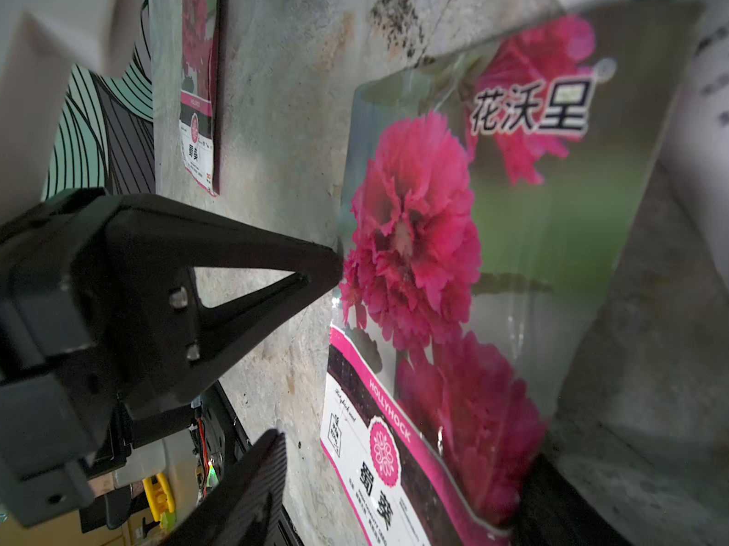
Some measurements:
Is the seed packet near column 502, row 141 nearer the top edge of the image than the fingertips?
Yes.
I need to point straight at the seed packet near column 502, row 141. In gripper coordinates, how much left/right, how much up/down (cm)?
The in-plane displacement from the gripper axis to the seed packet near column 502, row 141 amounts to 2.8 cm right and 8.0 cm up.
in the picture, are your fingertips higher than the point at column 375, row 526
Yes.
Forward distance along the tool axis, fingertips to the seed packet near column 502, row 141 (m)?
The axial distance from the jaws to the seed packet near column 502, row 141 is 0.018 m.
